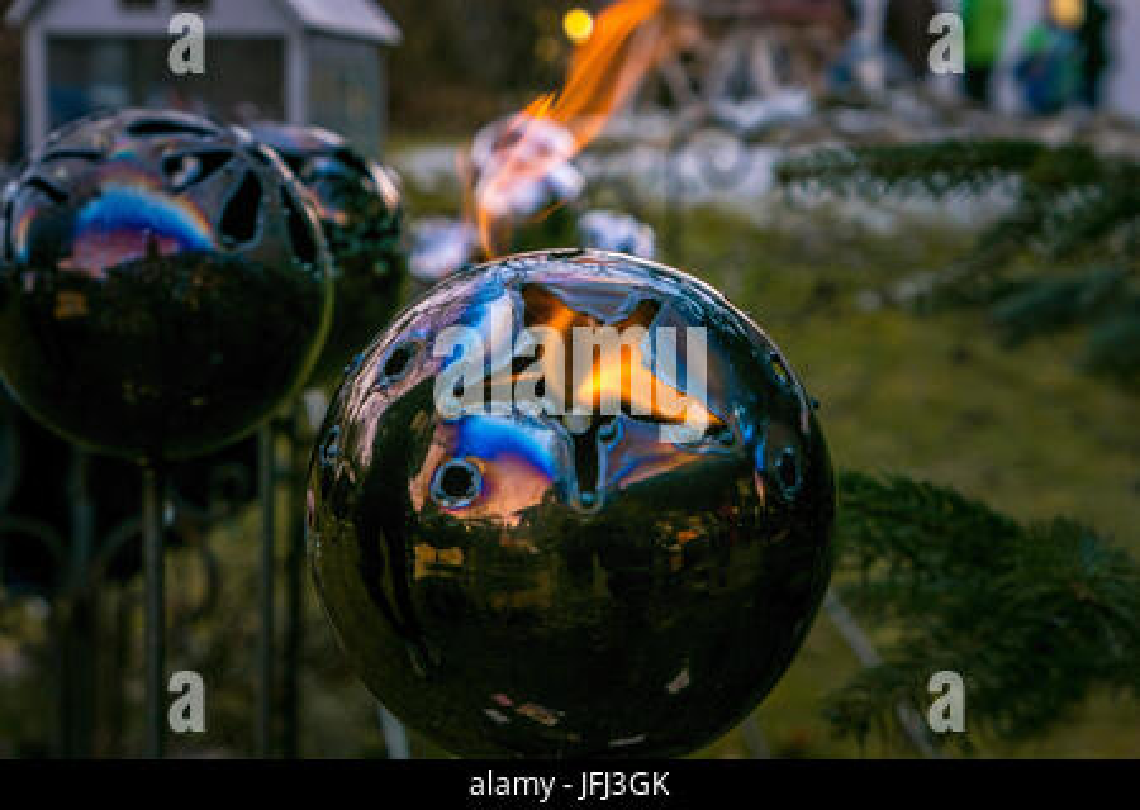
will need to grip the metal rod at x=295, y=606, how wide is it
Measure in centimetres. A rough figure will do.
Best guess: 1 centimetre.

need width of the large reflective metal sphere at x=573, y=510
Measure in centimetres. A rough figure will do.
Best guess: 18 centimetres.

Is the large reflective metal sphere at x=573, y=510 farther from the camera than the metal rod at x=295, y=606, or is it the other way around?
The metal rod lies farther out.

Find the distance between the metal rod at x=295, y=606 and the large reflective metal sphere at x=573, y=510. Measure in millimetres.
~636 millimetres

